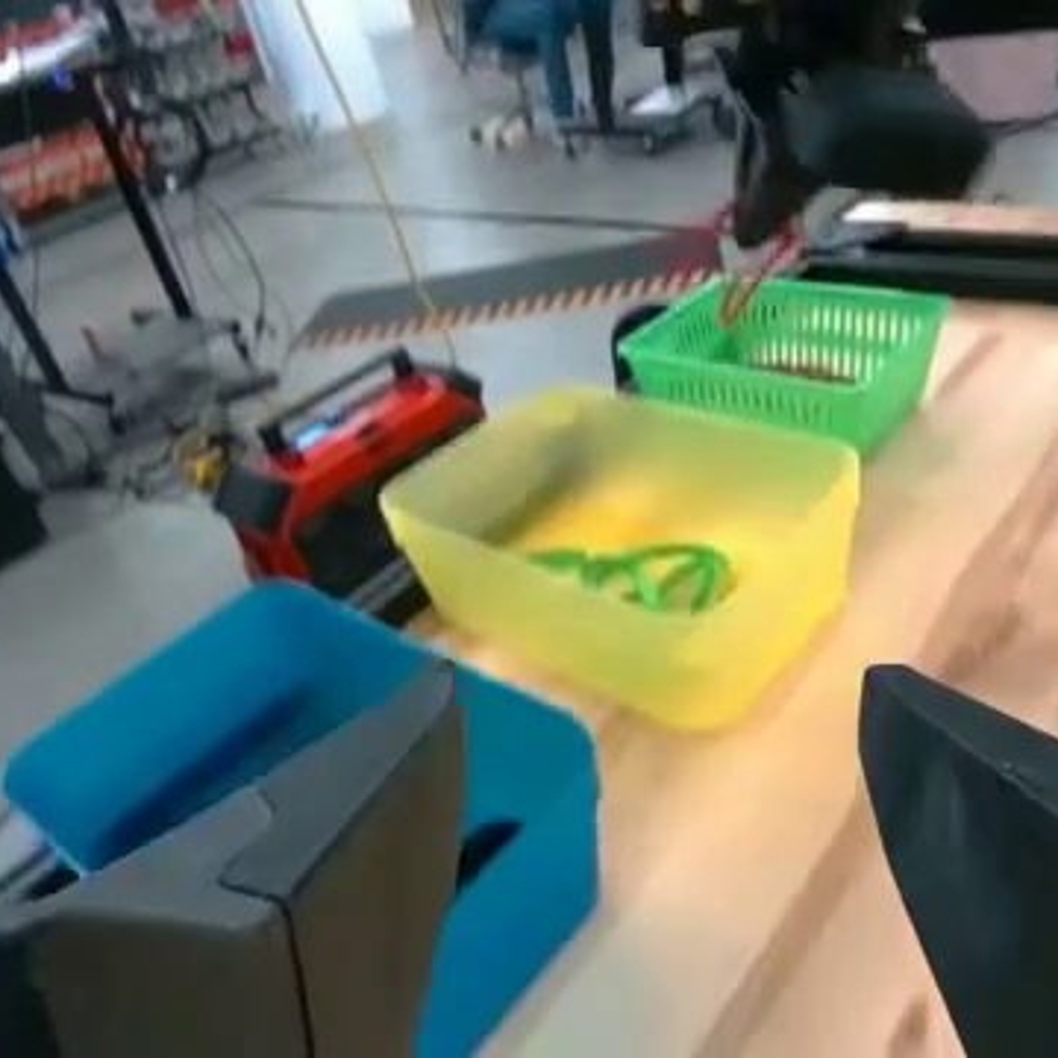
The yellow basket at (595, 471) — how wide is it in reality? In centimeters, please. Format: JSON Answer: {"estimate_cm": 20.4}
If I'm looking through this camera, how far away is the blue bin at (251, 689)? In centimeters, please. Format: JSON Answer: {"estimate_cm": 39.4}
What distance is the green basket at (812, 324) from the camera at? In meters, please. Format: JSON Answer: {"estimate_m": 0.570}
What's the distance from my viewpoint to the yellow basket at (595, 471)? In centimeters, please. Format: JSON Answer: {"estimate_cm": 50.5}
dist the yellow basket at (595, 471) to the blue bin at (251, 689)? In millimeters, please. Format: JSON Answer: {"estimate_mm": 207}
